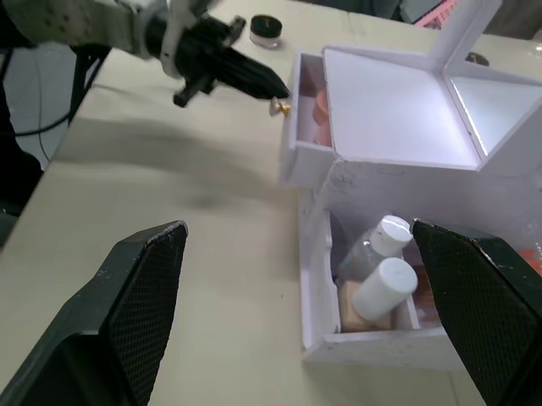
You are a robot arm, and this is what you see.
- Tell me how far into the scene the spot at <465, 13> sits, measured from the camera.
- 30.4 centimetres
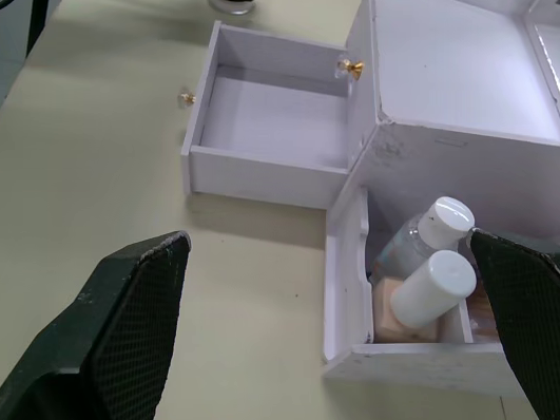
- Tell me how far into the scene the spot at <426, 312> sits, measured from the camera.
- 19.4 centimetres
